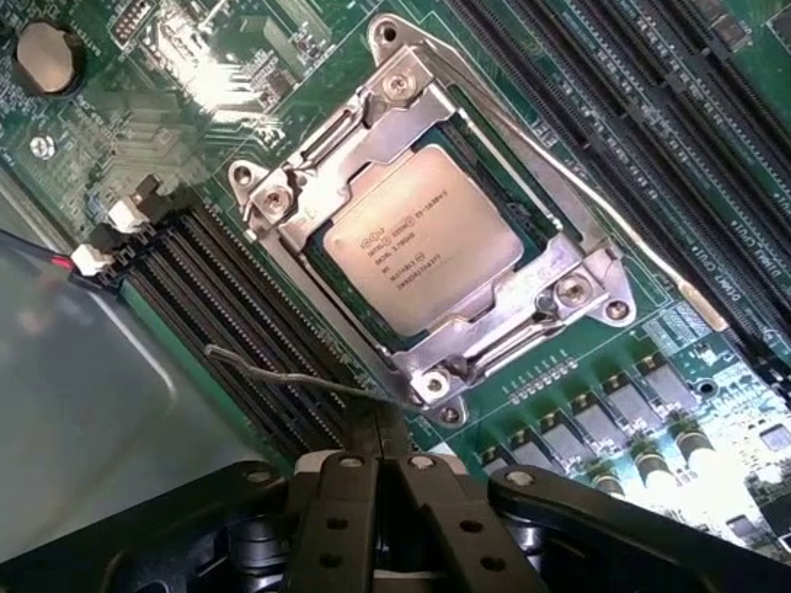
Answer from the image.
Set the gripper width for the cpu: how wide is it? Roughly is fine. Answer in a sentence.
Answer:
I'd say 4 cm.
